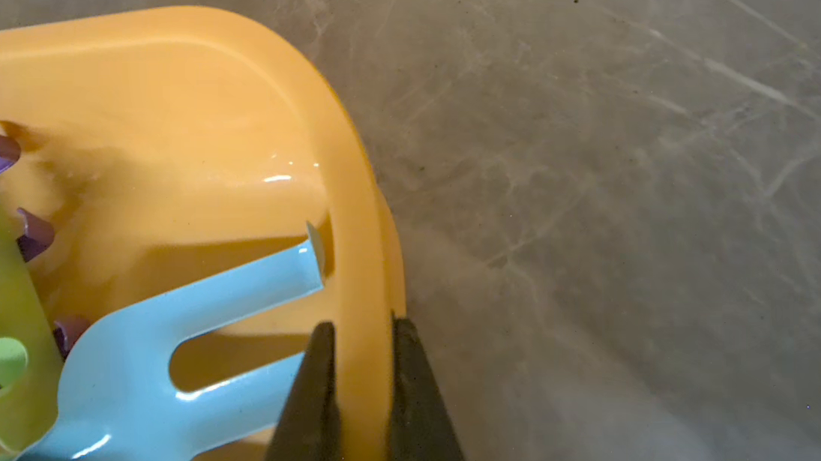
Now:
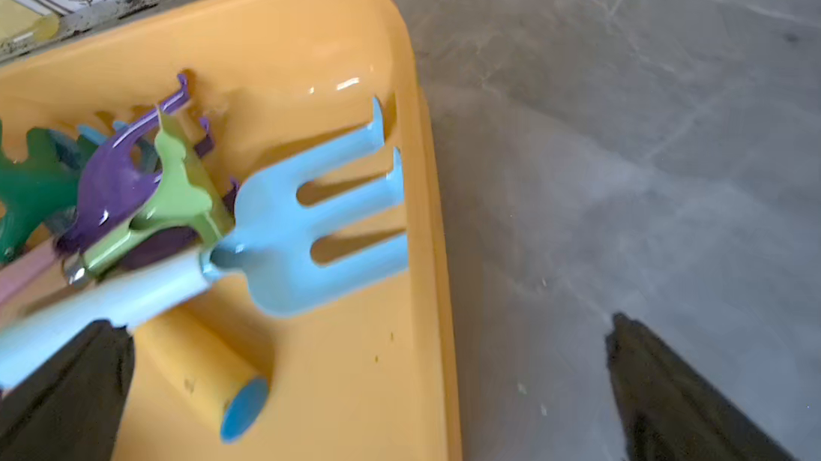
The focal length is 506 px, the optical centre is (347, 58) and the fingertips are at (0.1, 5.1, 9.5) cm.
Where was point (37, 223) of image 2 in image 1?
out of view
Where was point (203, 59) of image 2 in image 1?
[48, 105]
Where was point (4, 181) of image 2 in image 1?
out of view
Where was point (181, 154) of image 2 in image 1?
out of view
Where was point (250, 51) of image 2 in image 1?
[118, 105]
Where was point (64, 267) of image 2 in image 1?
out of view
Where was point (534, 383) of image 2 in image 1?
out of view
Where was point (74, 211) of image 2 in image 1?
out of view
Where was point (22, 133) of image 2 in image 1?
out of view
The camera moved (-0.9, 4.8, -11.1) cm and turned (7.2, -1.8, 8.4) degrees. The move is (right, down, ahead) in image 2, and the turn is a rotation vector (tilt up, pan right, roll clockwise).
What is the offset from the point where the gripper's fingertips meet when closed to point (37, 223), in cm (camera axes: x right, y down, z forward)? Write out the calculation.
Match in image 1: out of view, so can't triangulate
Estimated depth ~ 27.0 cm
Right of the camera ~ -16.6 cm
Down from the camera ~ 8.2 cm
Offset = (right, down, depth) - fingertips = (-16.6, 8.2, 27.0) - (0.1, 5.1, 9.5) = (-16.7, 3.1, 17.5) cm
Between the fingers? no
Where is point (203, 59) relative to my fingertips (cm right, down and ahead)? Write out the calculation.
Match in image 1: (48, 105)
Lens distortion: small
Without the rotation = (48, 105) rotated by (-7.2, 1.8, -8.4) degrees = (77, 211)
Disparity in y = 211 - 59 = 152 px
Pixels from centre = 211 - 58 = 153 px
Depth = (focal length * move down - pixels from centre * move ahead) / disparity = (506 * 4.8 - 153 * (-11.1)) / 152 = (2428.8 - (-1698.3)) / 152 = 4127.1 / 152 = 27.2 cm
Right of the camera = (x - centre x) * depth / focal length = (203 - 347) * 27.2 / 506 = -7.7 cm
Down from the camera = (y - centre y) * depth / focal length = (59 - 58) * 27.2 / 506 = 0.1 cm
Offset = (right, down, depth) - fingertips = (-7.7, 0.1, 27.2) - (0.1, 5.1, 9.5) = (-7.8, -5.0, 17.7) cm
Between the fingers? no
